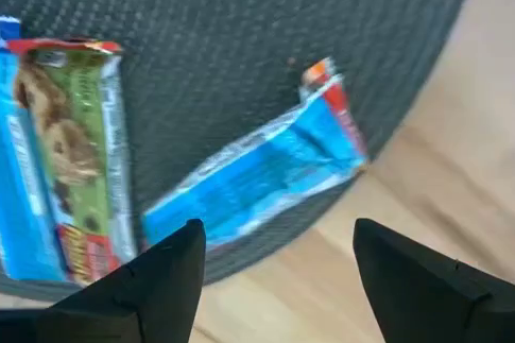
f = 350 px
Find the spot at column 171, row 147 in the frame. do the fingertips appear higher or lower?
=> The fingertips are lower in the frame.
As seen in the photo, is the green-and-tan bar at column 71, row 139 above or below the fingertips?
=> The green-and-tan bar at column 71, row 139 appears above the fingertips in the photo.
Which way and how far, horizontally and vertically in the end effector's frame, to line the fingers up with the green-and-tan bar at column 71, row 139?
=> You'd move 82 mm left and 23 mm up.
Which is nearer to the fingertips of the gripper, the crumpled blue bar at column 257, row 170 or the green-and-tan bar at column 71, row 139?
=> Go with the crumpled blue bar.
